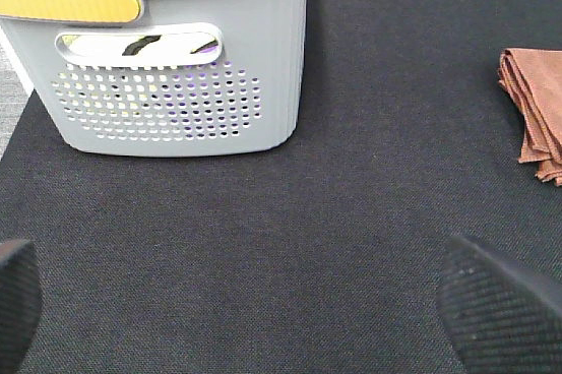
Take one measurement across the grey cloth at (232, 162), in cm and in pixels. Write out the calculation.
Real span ~ 46.7 cm
Edges: (1, 162), (516, 162)
Apparent span = 516 - 1 = 515 px
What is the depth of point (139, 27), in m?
0.341
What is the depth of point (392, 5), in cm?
59.6
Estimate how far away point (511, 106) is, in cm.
47.8
